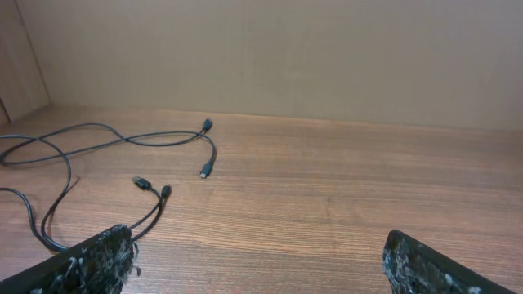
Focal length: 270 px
Straight-line range from the fingertips to the small plug at pixel x=140, y=182: 33.7 cm.
